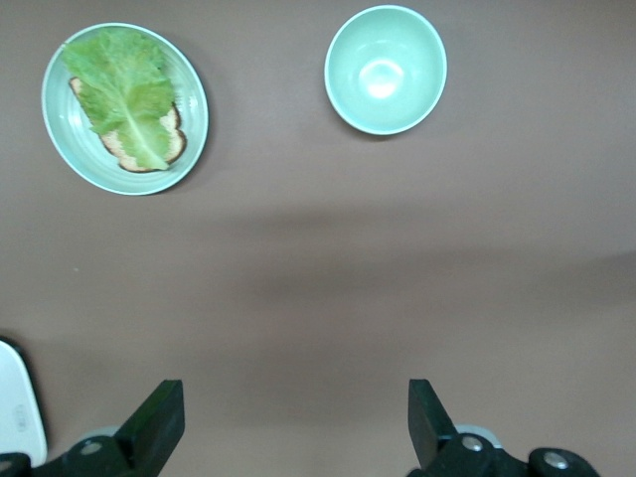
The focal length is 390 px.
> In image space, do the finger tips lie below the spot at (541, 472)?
No.
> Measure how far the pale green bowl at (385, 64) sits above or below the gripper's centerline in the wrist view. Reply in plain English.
Approximately 25.0 cm up.
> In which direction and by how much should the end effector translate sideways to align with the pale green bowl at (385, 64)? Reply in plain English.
8.7 cm right.
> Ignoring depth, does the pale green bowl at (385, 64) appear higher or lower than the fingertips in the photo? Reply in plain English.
The pale green bowl at (385, 64) is higher in the photo.
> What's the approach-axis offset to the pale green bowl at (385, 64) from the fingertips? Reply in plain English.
About 32.0 cm, forward only.
